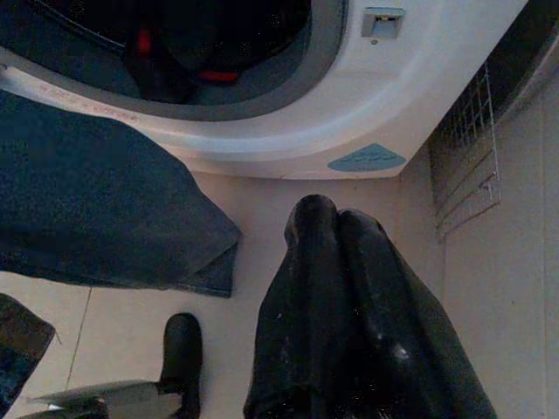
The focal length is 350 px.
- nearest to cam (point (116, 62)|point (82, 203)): Point (82, 203)
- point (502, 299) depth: 0.394 m
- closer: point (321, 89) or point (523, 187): Point (321, 89)
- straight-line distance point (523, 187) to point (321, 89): 0.243 m
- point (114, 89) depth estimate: 0.419 m
